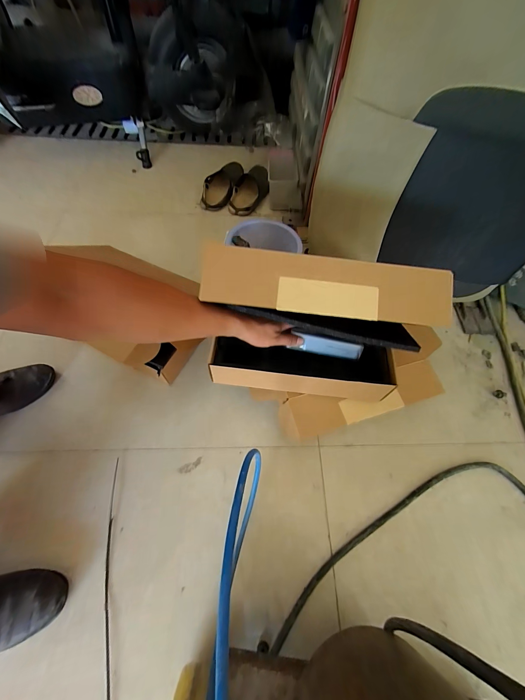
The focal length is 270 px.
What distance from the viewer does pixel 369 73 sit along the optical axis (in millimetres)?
491

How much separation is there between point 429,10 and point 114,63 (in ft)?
3.748

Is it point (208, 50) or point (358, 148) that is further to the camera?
point (208, 50)

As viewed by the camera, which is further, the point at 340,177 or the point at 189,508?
the point at 340,177

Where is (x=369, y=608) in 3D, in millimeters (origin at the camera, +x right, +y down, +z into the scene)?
(191, 459, 484)

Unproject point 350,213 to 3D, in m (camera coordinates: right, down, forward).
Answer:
(0.218, -0.337, 0.671)

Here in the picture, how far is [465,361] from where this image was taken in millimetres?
751

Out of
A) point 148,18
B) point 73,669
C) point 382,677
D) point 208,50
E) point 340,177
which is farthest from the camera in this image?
point 148,18

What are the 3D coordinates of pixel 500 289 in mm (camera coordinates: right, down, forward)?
(736, -187, 841)

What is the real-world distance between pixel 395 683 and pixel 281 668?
19.5cm

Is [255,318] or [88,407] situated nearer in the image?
[255,318]

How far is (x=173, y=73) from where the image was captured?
99.9 centimetres

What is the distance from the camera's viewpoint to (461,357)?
0.757 meters

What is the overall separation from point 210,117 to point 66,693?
1748 millimetres

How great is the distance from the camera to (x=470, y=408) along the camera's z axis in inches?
27.13

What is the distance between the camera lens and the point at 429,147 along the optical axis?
53.2 centimetres

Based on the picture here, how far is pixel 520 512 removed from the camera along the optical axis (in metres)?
0.586

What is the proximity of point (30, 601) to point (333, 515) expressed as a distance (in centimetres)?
54.4

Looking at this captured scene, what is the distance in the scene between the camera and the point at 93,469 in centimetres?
57.7

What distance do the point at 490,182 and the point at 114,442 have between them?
953 millimetres

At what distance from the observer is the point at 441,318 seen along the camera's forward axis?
1.180ft

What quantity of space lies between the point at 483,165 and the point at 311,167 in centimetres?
46.1

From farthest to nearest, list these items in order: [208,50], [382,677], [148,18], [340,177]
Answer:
[148,18] → [208,50] → [340,177] → [382,677]
